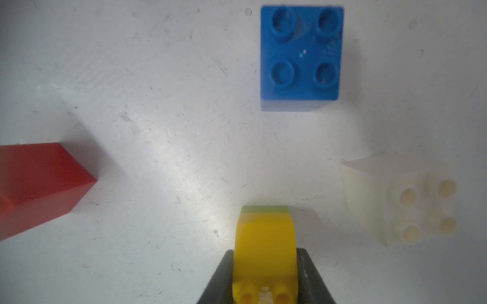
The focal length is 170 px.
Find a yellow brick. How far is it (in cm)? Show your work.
Pixel: (264, 236)
Opposite edges: (234, 254), (296, 254)
Size in pixels = 296 - 234 = 62 px
Physical size ≈ 3.0 cm
Depth = focal length × physical size / size in pixels = 170 × 3.0 / 62 = 8.2 cm
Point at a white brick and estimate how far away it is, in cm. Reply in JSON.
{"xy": [400, 200], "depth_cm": 7.3}
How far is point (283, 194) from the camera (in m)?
0.109
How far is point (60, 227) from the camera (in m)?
0.111
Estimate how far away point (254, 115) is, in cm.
10.1
